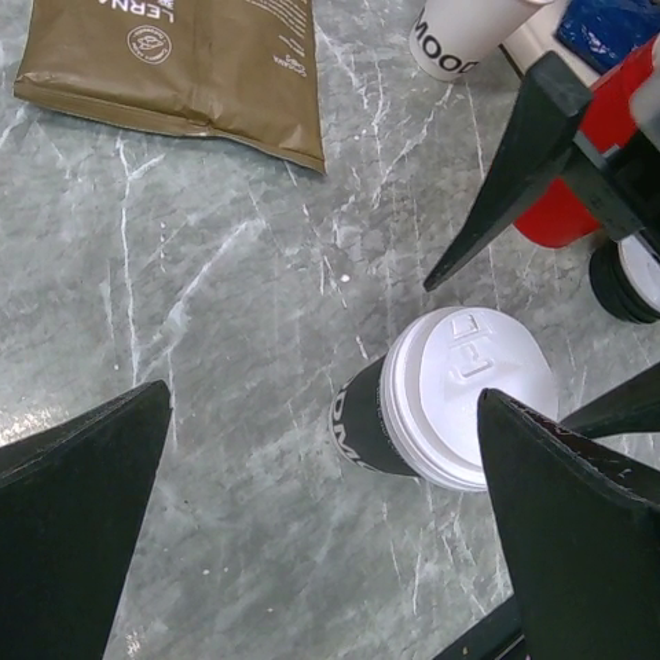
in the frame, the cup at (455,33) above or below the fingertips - above
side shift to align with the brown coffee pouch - left by 11 cm
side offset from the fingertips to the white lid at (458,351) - right by 6 cm
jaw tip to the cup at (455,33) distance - 40 cm
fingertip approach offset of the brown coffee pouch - 26 cm
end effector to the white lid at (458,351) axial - 7 cm
